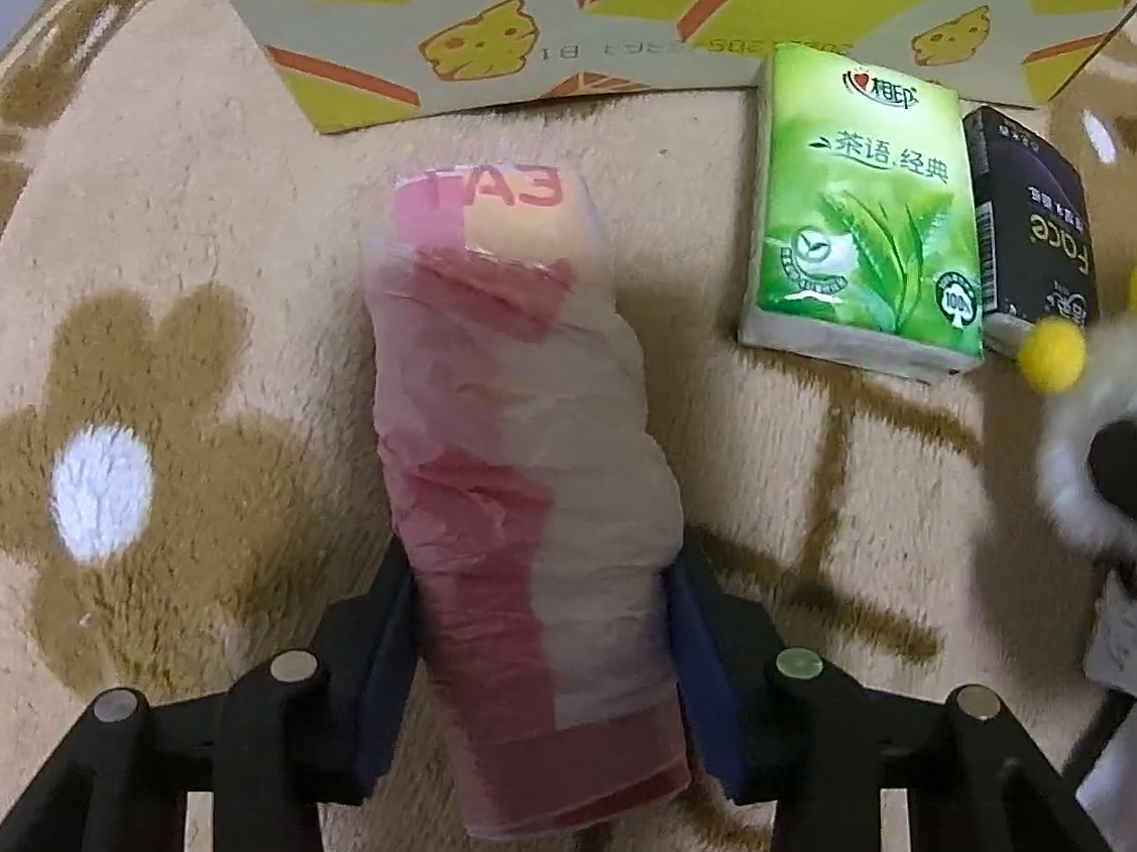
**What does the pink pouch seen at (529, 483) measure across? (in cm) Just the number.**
4.9

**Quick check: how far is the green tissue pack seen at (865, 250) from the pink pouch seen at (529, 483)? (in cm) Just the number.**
8.0

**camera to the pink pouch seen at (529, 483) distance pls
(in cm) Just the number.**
10.1

